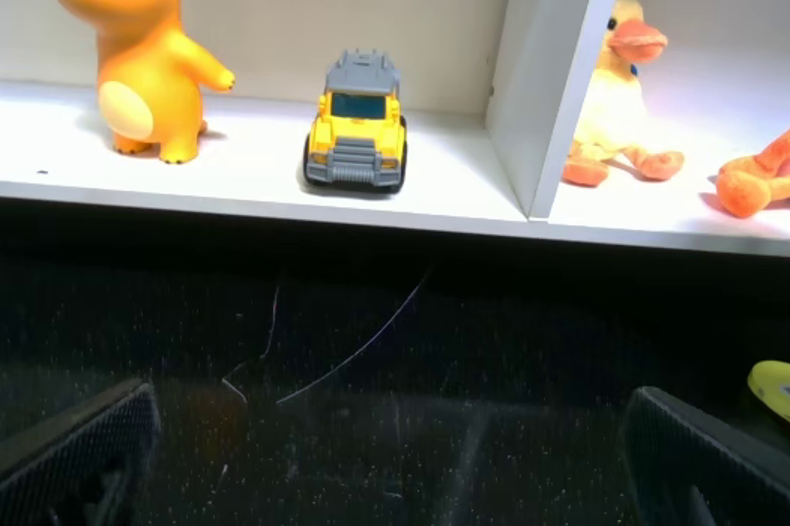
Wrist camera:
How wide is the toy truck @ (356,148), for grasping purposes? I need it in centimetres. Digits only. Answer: 5.2
